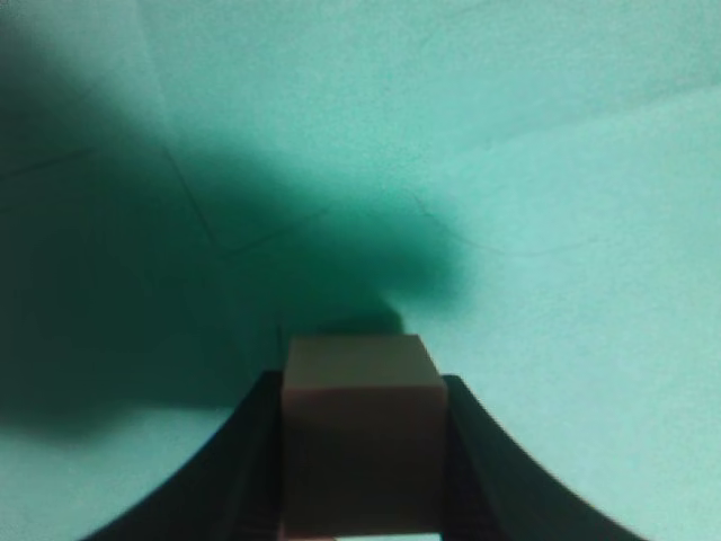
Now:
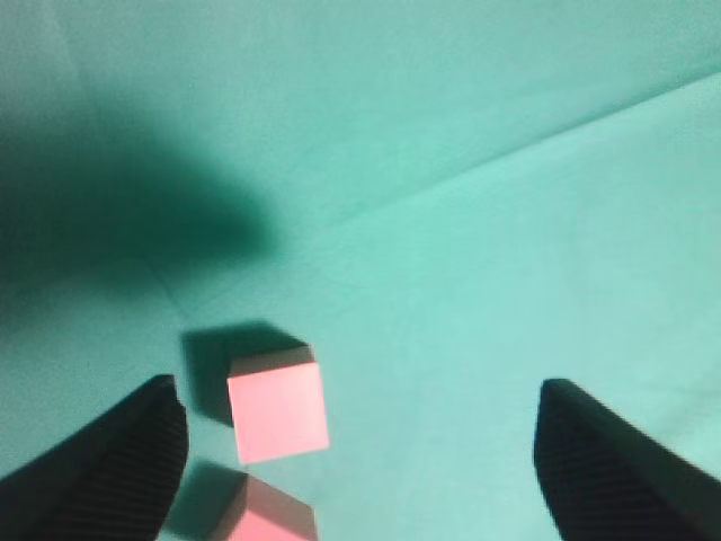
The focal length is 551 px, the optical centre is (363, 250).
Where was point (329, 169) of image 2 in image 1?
[488, 50]
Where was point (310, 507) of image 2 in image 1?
out of view
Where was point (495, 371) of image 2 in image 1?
[680, 410]
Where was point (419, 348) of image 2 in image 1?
[574, 361]
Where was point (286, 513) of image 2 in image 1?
out of view
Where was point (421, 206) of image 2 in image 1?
[627, 136]
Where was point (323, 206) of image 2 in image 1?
[467, 114]
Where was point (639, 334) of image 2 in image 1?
out of view
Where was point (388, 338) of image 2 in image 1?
[529, 339]
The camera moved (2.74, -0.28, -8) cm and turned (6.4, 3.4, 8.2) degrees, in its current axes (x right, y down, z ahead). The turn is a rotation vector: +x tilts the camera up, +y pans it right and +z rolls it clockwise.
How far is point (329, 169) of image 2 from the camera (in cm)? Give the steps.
In image 1: (488, 50)
Lens distortion: small
Corrected for the turn = (488, 50) rotated by (-6.4, -3.4, -8.2) degrees = (426, 106)
Disparity in x = 426 - 329 = 97 px
Pixels from centre = 426 - 363 = 63 px
Depth = (focal length × move right - pixels from centre × move ahead) / disparity = (551 × 2.74 - 63 × (-8)) / 97 = (1509.74 - (-504)) / 97 = 2013.74 / 97 = 20.8 cm
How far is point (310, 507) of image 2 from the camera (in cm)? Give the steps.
In image 1: out of view, so can't triangulate
Estimated depth ≈ 21.9 cm
